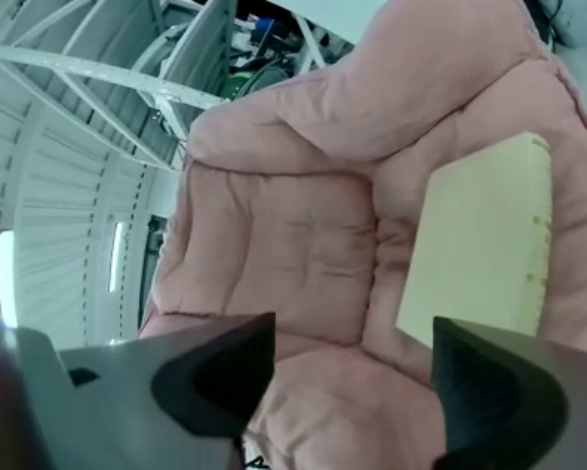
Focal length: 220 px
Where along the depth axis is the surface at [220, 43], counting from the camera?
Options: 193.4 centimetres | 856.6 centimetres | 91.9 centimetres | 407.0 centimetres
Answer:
91.9 centimetres
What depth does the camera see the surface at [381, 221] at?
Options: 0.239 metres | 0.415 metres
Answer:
0.415 metres
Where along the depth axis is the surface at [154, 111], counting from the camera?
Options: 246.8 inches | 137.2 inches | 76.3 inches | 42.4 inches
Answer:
42.4 inches
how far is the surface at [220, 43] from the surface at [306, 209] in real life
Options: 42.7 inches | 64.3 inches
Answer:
42.7 inches
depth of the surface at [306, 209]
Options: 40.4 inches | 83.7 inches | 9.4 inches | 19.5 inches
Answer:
19.5 inches
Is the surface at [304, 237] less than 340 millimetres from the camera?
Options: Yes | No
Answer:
No
